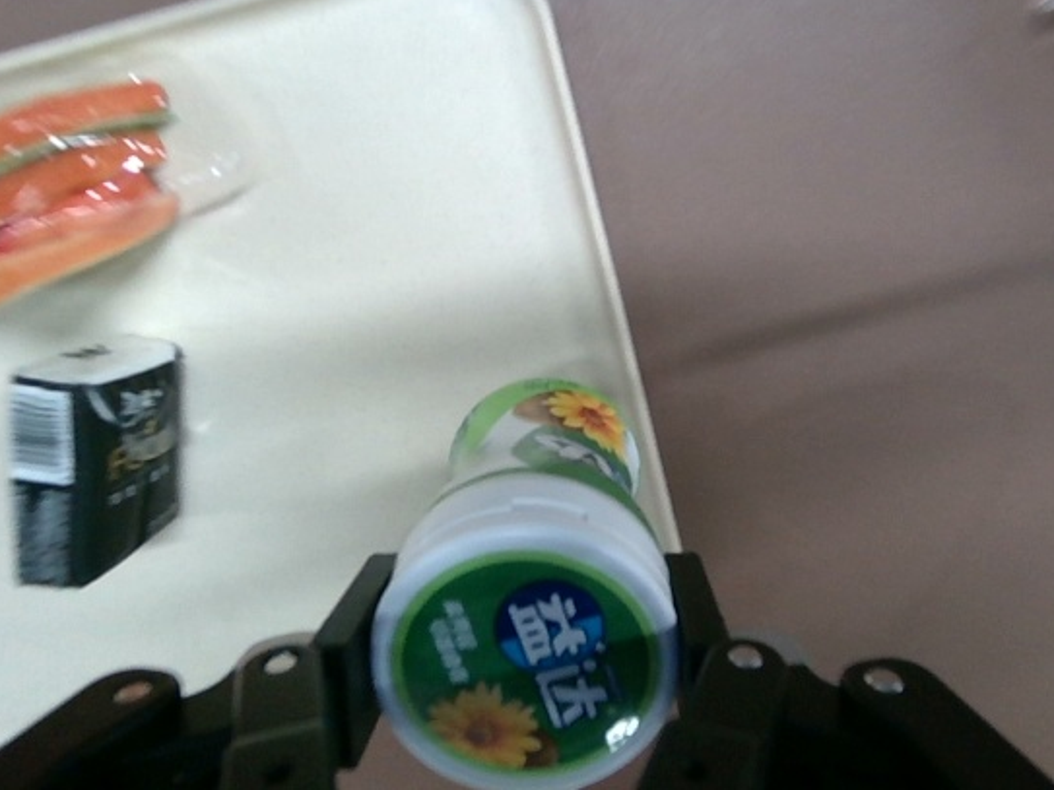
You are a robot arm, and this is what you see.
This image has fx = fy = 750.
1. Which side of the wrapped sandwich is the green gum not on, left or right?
left
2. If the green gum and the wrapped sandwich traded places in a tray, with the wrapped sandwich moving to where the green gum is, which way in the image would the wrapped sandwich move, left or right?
right
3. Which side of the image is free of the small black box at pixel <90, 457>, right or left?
right
